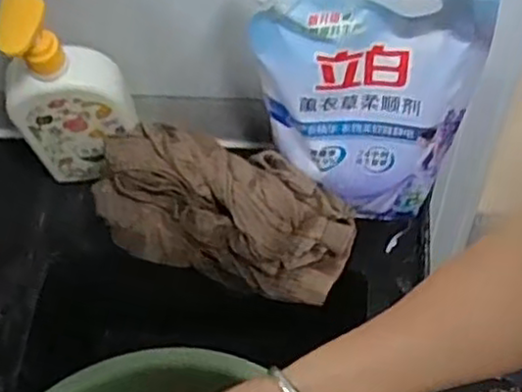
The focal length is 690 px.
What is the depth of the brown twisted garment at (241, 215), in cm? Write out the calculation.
Endpoints: (100, 171), (352, 250)
Real size ≈ 24.0 cm
Size in the image = √((352 - 100)² + (250 - 171)²) = 264 px
Depth = focal length · real size / size in the image = 690 · 24.0 / 264 = 62.7 cm
